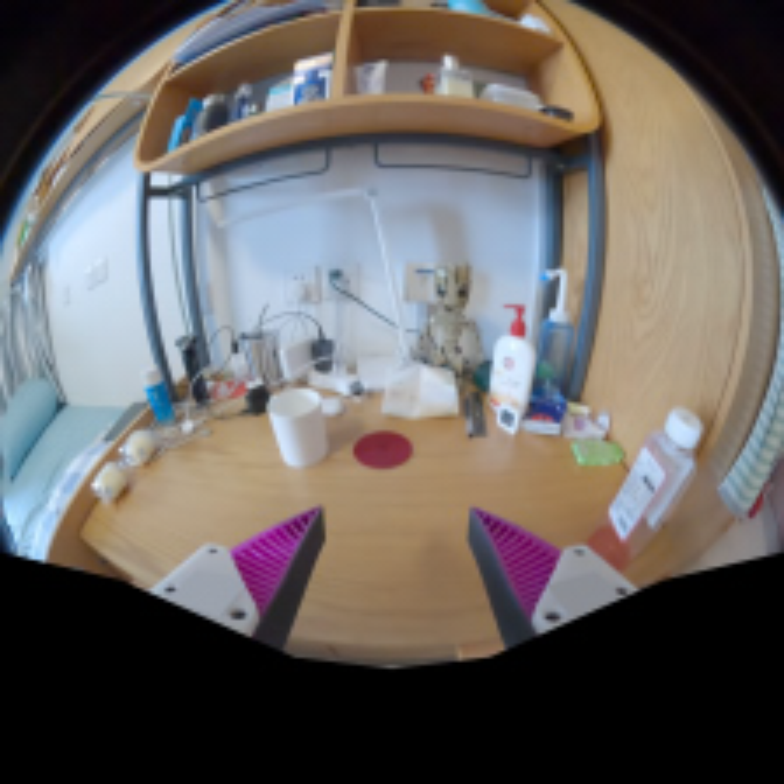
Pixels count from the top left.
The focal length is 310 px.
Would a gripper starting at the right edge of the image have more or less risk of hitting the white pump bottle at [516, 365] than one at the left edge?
more
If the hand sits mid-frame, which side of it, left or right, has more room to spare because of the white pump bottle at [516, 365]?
left
